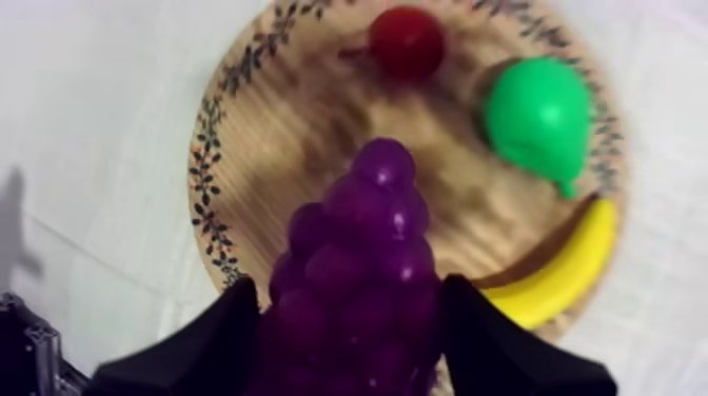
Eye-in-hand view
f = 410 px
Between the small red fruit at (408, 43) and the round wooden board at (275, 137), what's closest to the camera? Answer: Looks like the small red fruit.
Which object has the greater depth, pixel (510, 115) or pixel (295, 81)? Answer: Pixel (295, 81) sits farther back.
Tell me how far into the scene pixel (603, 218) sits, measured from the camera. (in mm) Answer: Maybe 221 millimeters.
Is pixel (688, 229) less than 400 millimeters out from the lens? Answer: yes
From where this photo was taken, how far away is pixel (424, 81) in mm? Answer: Close to 252 millimeters.
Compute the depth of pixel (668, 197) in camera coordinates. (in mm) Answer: Somewhere near 240 millimeters.
